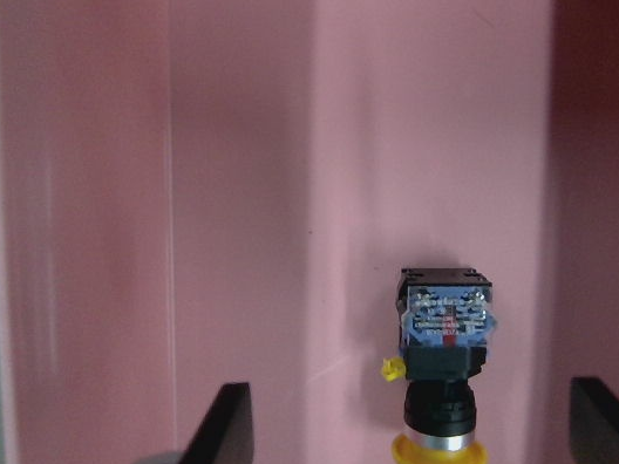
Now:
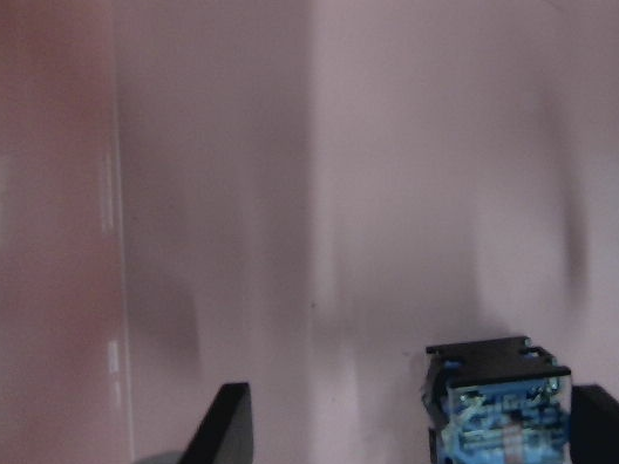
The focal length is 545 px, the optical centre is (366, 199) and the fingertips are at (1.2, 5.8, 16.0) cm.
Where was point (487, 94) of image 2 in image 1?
[440, 86]
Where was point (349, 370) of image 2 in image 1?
[338, 283]
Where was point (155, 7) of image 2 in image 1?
[199, 14]
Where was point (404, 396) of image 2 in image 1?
[383, 306]
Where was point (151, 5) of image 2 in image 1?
[197, 13]
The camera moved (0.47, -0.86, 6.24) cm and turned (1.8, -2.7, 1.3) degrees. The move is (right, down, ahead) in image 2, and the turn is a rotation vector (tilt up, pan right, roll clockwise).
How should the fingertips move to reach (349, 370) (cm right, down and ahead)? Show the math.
Same point in image 1: (338, 283)
Lens distortion: small
Without the rotation = (338, 283) rotated by (-1.8, 2.7, -1.3) degrees = (366, 301)
Shift in y = 301 - 370 = -69 px
Pixels from centre = 301 - 199 = 102 px
Depth = (focal length * move down - pixels from centre * move ahead) / shift = (545 * (-0.86) - 102 * 6.24) / (-69) = (-468.7 - 636.48) / (-69) = -1105.18 / (-69) = 16.0 cm
Right of the camera = (x - centre x) * depth / focal length = (349 - 366) * 16.0 / 545 = -0.5 cm
Down from the camera = (y - centre y) * depth / focal length = (370 - 199) * 16.0 / 545 = 5.0 cm
Offset = (right, down, depth) - fingertips = (-0.5, 5.0, 16.0) - (1.2, 5.8, 16.0) = (-1.7, -0.8, 0.0) cm
Between the fingers? yes
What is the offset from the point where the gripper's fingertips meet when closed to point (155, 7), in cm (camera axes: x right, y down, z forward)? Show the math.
Same point in image 1: (199, 14)
Lens distortion: small
Without the rotation = (199, 14) rotated by (-1.8, 2.7, -1.3) degrees = (224, 39)
Shift in x = 224 - 155 = 69 px
Pixels from centre = 224 - 366 = -142 px
Depth = (focal length * move right - pixels from centre * move ahead) / shift = (545 * 0.47 - (-142) * 6.24) / 69 = (256.15 - (-886.08)) / 69 = 1142.23 / 69 = 16.6 cm
Right of the camera = (x - centre x) * depth / focal length = (155 - 366) * 16.6 / 545 = -6.4 cm
Down from the camera = (y - centre y) * depth / focal length = (7 - 199) * 16.6 / 545 = -5.8 cm
Offset = (right, down, depth) - fingertips = (-6.4, -5.8, 16.6) - (1.2, 5.8, 16.0) = (-7.6, -11.6, 0.6) cm
Between the fingers? no
